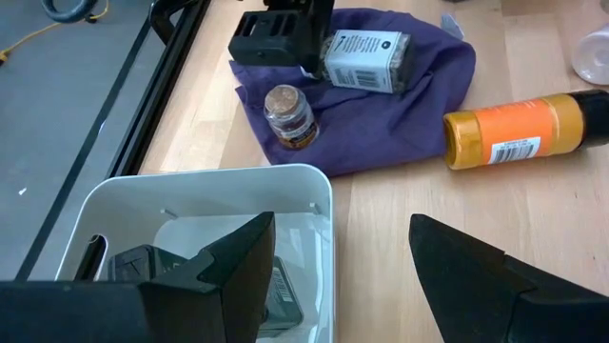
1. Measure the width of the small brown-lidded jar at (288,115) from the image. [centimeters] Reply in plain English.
Edge to edge, the small brown-lidded jar at (288,115) spans 4.3cm.
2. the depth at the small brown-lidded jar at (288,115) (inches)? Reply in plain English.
The depth of the small brown-lidded jar at (288,115) is 10.5in.
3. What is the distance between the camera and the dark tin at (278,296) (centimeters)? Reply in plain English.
Along the camera's viewing axis, the dark tin at (278,296) is 22.3cm out.
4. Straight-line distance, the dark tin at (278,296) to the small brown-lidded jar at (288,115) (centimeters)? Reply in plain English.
The real-world distance between the dark tin at (278,296) and the small brown-lidded jar at (288,115) is approximately 14.6cm.
